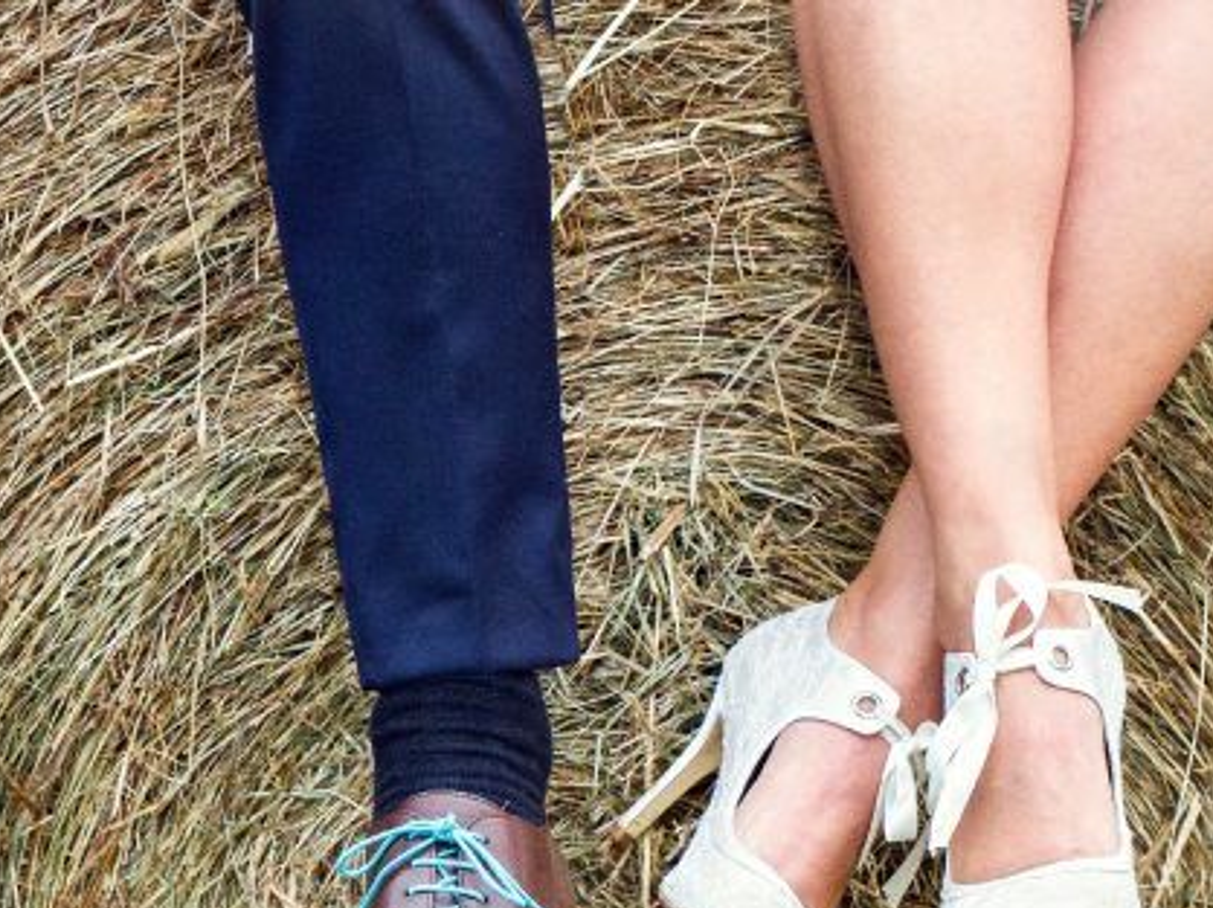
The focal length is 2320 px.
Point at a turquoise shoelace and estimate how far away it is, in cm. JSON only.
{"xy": [445, 865], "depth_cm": 96.2}
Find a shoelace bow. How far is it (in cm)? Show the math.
Position in the image: (982, 677)
Edge pixels: (927, 839), (1043, 578)
Apparent size = sqrt((1043 - 927)**2 + (839 - 578)**2) = 286 px
True size ~ 11.9 cm
Depth = focal length * true size / apparent size = 2320 * 11.9 / 286 = 96.5 cm
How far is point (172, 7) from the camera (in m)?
1.111
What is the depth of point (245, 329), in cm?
111.3
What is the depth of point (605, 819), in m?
1.129
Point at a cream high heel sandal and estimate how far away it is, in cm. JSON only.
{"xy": [726, 863], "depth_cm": 103.9}
